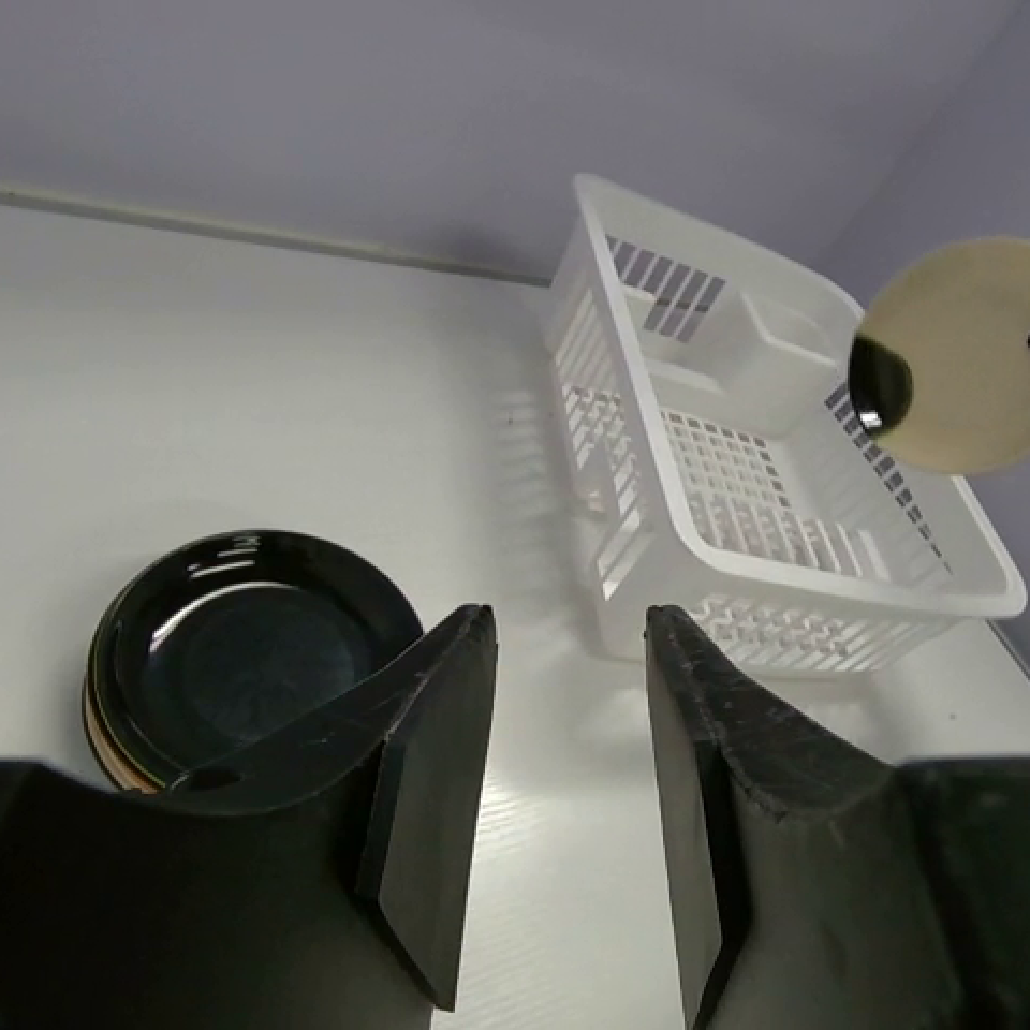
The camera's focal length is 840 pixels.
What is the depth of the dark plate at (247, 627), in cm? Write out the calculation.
Real size ≈ 14.7 cm
Edges: (91, 708), (373, 566)
Size in pixels = √((373 - 91)² + (708 - 566)²) = 316 px
Distance from the camera = focal length × real size / size in pixels = 840 × 14.7 / 316 = 39.1 cm
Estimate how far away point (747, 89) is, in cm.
80.2
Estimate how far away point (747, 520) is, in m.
0.728
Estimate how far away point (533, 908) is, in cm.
42.7
